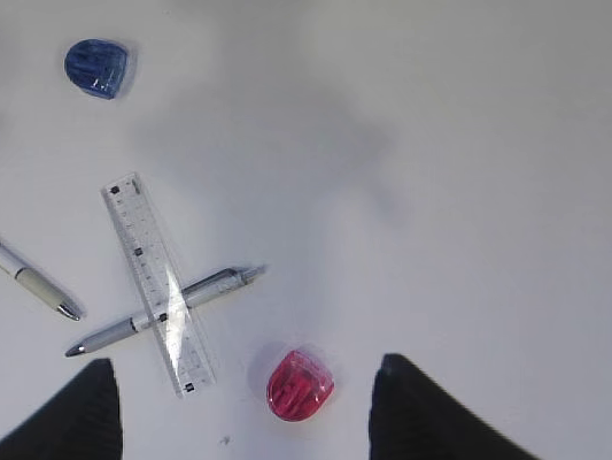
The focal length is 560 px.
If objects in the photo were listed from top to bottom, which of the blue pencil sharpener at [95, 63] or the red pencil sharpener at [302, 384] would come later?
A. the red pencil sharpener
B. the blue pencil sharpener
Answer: A
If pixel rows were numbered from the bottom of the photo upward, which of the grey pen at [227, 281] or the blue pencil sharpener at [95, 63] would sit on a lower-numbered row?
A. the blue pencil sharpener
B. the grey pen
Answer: B
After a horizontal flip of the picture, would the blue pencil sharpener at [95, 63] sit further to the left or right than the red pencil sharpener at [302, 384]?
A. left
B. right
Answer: B
